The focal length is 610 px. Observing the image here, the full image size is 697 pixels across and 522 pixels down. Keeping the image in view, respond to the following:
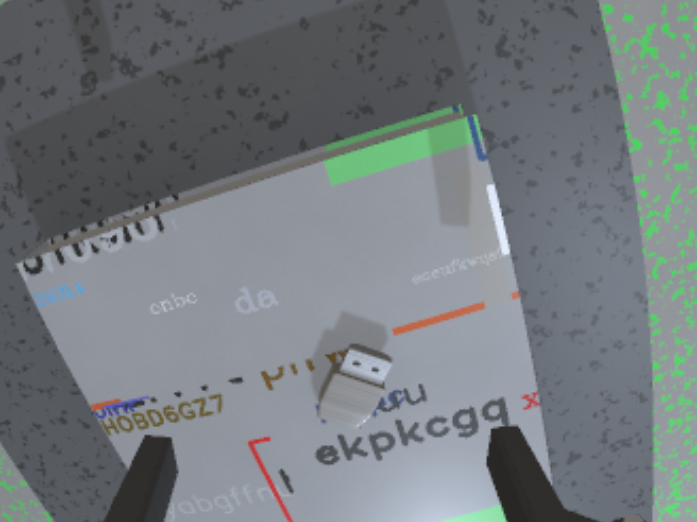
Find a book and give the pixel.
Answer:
(260,349)

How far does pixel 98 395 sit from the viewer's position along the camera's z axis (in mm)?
193

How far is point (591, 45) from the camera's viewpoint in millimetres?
175

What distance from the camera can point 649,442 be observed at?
0.770 ft

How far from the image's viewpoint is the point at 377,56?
0.18 metres

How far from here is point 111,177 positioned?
18.8cm

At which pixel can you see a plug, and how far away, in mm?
(353, 387), 183 mm

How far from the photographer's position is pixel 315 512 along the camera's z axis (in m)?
0.21
